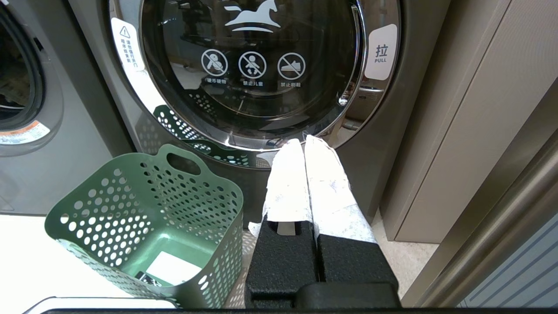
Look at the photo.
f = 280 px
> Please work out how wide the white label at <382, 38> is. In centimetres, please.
Approx. 4.8 centimetres
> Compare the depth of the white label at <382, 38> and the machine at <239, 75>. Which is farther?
The machine
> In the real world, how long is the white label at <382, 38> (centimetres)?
Approx. 9.2 centimetres
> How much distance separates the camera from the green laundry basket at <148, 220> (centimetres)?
Approx. 86.2 centimetres
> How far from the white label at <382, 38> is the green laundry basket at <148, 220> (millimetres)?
Approx. 794 millimetres
